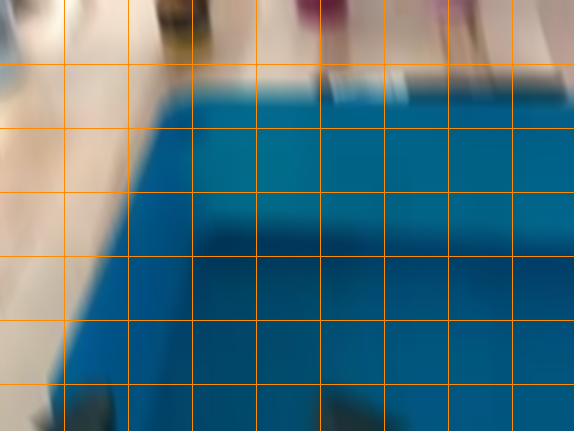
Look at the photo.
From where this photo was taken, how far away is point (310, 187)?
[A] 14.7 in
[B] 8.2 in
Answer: A
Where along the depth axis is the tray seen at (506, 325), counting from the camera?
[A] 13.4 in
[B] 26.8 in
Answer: A
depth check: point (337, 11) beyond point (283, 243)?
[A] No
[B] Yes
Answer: B
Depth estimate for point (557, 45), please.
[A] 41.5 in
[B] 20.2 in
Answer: B
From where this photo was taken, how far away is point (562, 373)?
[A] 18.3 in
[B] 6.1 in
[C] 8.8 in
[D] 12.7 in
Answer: D
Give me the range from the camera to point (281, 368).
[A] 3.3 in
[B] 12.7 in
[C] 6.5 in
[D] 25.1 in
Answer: B
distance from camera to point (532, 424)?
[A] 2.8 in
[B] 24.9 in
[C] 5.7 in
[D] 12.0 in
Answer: D
